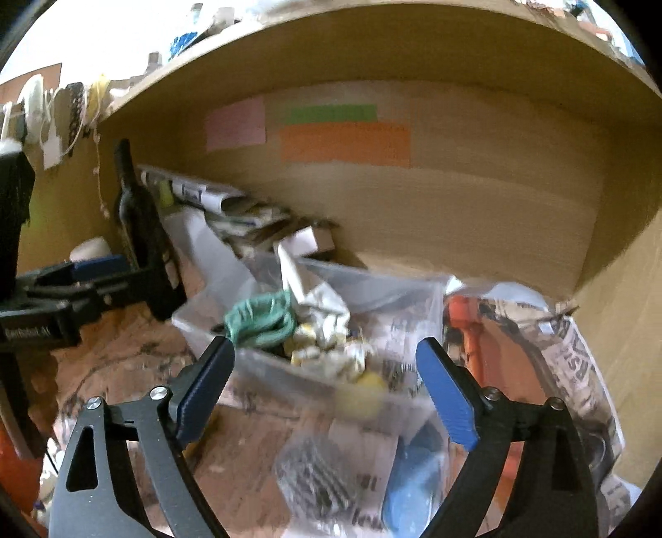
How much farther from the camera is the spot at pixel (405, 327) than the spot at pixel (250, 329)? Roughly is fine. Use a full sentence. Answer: The spot at pixel (405, 327) is farther from the camera than the spot at pixel (250, 329) by 0.12 m.
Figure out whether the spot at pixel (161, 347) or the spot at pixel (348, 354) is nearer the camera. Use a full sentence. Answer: Between the spot at pixel (348, 354) and the spot at pixel (161, 347), the one closer to the camera is the spot at pixel (348, 354).
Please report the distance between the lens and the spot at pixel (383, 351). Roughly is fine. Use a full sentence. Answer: The range from the camera to the spot at pixel (383, 351) is 0.29 m.
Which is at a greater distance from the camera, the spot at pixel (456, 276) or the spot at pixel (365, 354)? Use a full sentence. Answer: Comparing how far the spot at pixel (456, 276) and the spot at pixel (365, 354) are from the camera, the farther is the spot at pixel (456, 276).
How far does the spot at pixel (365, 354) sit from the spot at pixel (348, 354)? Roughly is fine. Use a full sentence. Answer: The actual distance between the spot at pixel (348, 354) and the spot at pixel (365, 354) is close to 0.02 m.
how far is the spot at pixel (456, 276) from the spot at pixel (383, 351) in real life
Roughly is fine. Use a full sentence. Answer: The spot at pixel (383, 351) and the spot at pixel (456, 276) sit about 0.18 m from each other.
